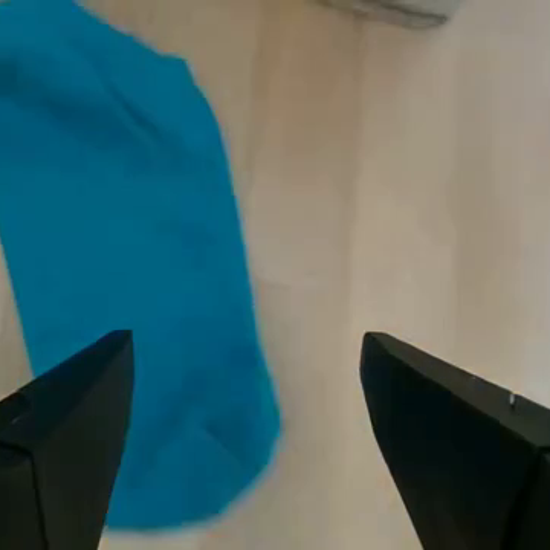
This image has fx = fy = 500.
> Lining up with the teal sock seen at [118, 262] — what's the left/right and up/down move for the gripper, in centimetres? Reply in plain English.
Shift it 3.9 cm to the left and 0.2 cm up.
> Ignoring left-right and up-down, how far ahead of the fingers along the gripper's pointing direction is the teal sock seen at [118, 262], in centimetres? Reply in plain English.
Something like 5.9 cm.
